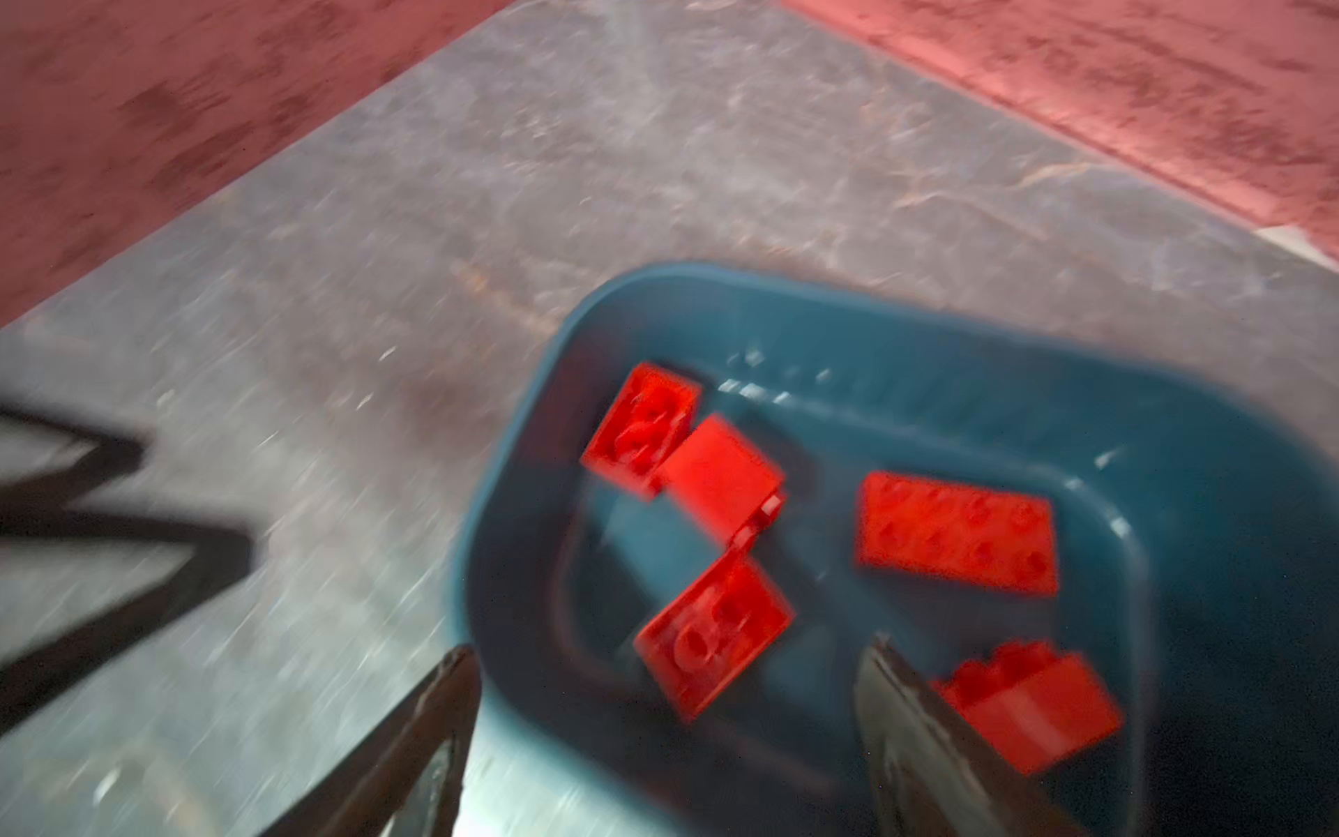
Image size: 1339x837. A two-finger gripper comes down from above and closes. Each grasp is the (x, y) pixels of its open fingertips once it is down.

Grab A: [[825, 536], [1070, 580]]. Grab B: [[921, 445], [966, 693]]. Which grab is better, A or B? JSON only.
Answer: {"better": "A", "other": "blocked"}

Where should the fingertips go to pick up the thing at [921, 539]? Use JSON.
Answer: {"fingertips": [[939, 467], [943, 615]]}

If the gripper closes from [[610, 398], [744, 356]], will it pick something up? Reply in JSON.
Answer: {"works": false, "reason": "slips"}

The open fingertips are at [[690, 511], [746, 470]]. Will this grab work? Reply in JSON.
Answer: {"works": false, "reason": "too_narrow"}

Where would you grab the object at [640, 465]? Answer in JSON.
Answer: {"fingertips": [[652, 539], [762, 443]]}

